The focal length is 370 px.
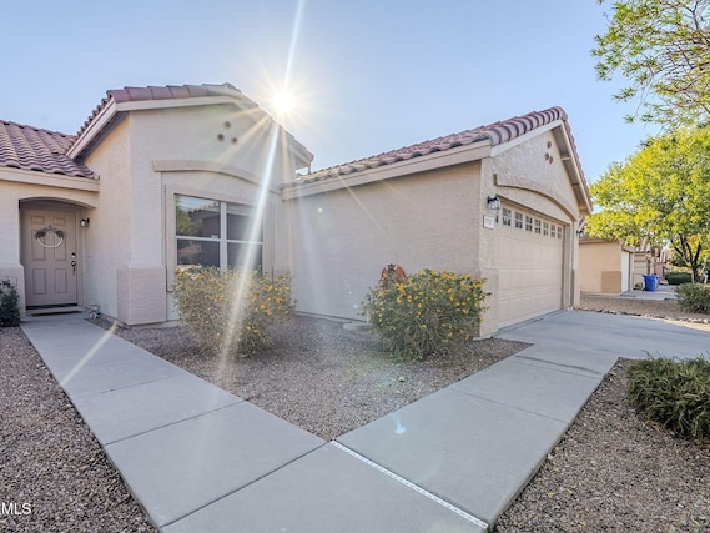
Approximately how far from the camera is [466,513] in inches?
85.8

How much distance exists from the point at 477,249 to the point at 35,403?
21.4ft

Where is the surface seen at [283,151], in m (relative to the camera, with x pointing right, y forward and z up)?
(-2.02, 10.36, 3.26)

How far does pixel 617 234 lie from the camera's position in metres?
17.6

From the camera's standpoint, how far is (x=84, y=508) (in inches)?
85.9

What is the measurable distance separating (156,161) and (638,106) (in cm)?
841

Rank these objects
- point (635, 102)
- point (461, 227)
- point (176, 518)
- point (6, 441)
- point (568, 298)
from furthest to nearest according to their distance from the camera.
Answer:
1. point (568, 298)
2. point (461, 227)
3. point (635, 102)
4. point (6, 441)
5. point (176, 518)

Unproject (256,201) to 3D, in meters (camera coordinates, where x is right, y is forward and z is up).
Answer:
(-2.58, 9.51, 1.70)

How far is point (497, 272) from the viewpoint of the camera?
284 inches

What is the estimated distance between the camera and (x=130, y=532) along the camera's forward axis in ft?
6.55

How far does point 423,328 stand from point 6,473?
4.48 metres

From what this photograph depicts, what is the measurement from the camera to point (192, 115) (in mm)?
8318

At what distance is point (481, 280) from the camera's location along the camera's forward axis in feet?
20.2

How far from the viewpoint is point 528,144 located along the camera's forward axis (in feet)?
27.4

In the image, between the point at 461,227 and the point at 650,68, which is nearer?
the point at 650,68

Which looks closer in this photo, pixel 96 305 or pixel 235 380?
pixel 235 380

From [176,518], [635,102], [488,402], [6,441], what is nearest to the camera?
[176,518]

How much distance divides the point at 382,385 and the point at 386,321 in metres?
1.36

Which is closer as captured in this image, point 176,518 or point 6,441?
point 176,518

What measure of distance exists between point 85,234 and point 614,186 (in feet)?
71.0

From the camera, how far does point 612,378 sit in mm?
4878

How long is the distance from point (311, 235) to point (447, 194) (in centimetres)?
397

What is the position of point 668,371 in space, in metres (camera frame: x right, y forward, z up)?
(3.11, 3.78, -1.04)
